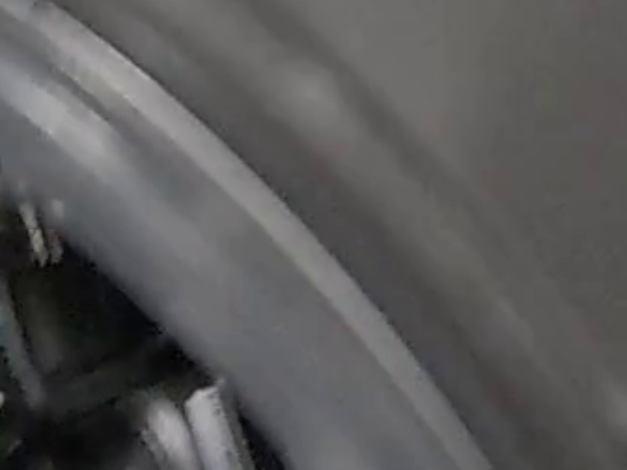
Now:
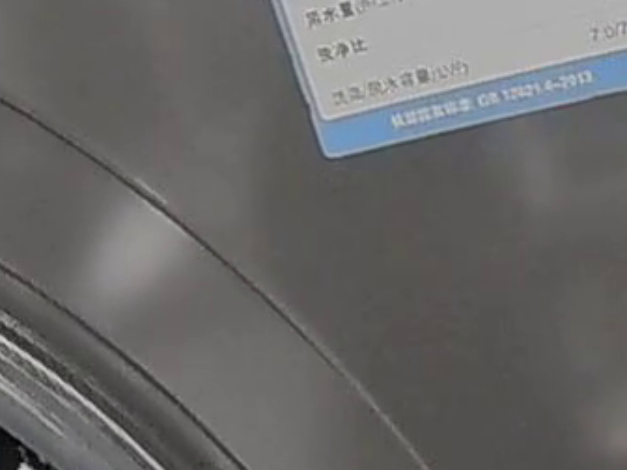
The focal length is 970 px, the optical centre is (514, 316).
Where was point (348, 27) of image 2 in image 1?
out of view
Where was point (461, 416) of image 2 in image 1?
out of view
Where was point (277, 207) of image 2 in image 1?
out of view
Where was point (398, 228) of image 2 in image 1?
out of view
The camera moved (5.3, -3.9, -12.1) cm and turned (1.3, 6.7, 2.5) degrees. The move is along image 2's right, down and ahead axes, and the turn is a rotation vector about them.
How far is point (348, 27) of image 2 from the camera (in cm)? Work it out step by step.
In image 1: out of view, so can't triangulate
Depth by eye ≈ 16.3 cm
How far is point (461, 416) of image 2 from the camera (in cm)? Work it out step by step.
In image 1: out of view, so can't triangulate
Depth by eye ≈ 19.8 cm
